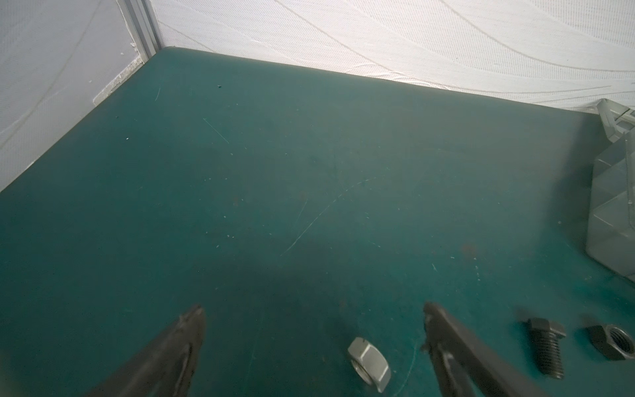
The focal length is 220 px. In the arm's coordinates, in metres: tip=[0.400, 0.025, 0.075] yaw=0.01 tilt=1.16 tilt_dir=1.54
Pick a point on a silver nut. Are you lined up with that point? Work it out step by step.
Silver nut: pixel (369, 362)
Where the gripper would land if lowered straight down: (302, 346)
Error right in the picture ≈ 0.038 m
Error up in the picture ≈ -0.009 m
Picture right, in the arm's axes = (cos(yaw), sin(yaw)) = (cos(0.01), sin(0.01)) = (1.000, 0.010)
Picture up, in the arm's axes = (-sin(yaw), cos(yaw)) = (-0.010, 1.000)
Move = error right * picture right + error up * picture up = 0.038 * (1.000, 0.010) + (-0.009) * (-0.010, 1.000) = (0.038, -0.009) m
New position = tip + move = (0.400, 0.025) + (0.038, -0.009) = (0.438, 0.016) m
Distance to move = sqrt(0.038^2 + (-0.009)^2) = 0.039 m
Lined up (within 0.02 m)? 0.039 >= 0.02, so no
